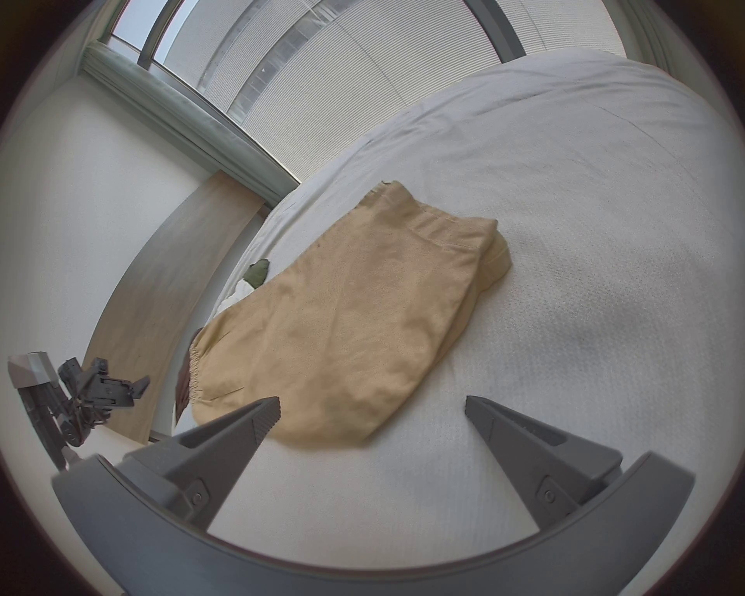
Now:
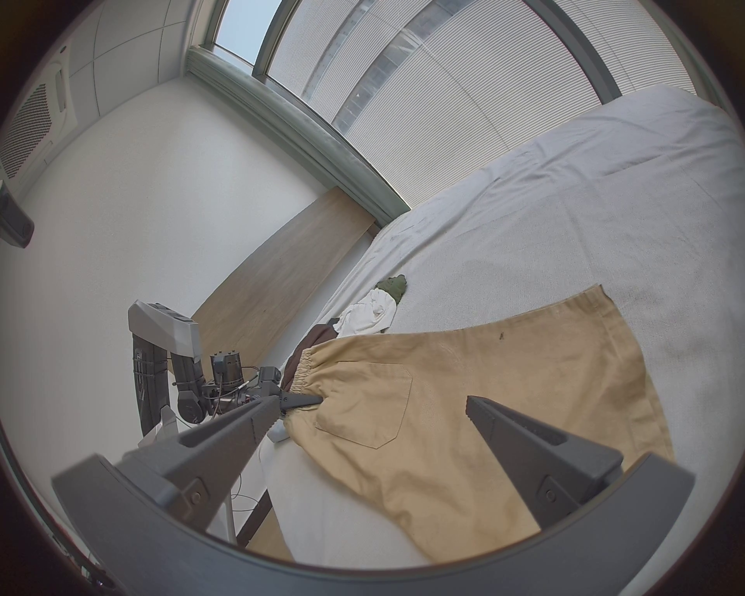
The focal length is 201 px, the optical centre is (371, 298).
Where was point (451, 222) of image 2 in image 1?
[318, 193]
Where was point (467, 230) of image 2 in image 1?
[327, 198]
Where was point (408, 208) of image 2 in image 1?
[297, 185]
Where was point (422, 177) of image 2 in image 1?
[309, 151]
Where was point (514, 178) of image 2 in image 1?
[385, 138]
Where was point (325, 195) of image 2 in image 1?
[208, 181]
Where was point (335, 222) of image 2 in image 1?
[219, 210]
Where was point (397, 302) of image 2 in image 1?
[257, 290]
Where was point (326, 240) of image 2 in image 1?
[211, 232]
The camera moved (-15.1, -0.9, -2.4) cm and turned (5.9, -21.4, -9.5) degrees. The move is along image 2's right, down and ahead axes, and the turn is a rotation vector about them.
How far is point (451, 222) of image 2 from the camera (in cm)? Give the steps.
Same point in image 1: (318, 193)
Lens distortion: too large to triangulate
Depth ≈ 58.5 cm
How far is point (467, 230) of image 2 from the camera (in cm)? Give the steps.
Same point in image 1: (327, 198)
Lens distortion: too large to triangulate
Depth ≈ 48.4 cm
